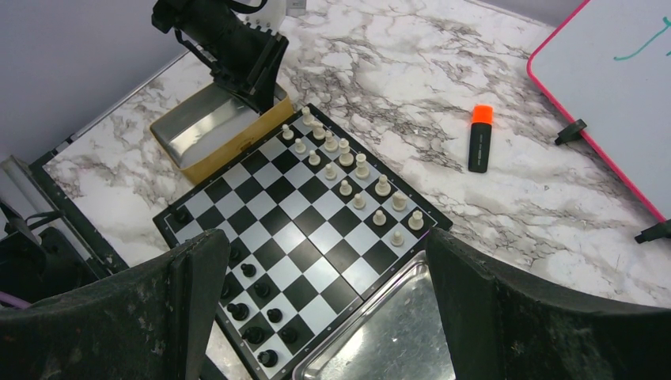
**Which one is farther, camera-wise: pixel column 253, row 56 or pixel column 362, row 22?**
Pixel column 362, row 22.

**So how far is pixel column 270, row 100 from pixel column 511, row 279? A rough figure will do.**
462 millimetres.

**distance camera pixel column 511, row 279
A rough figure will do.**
86 millimetres.

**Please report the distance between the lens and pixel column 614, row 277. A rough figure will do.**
375 millimetres.

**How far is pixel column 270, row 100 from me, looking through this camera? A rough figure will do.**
498 millimetres.

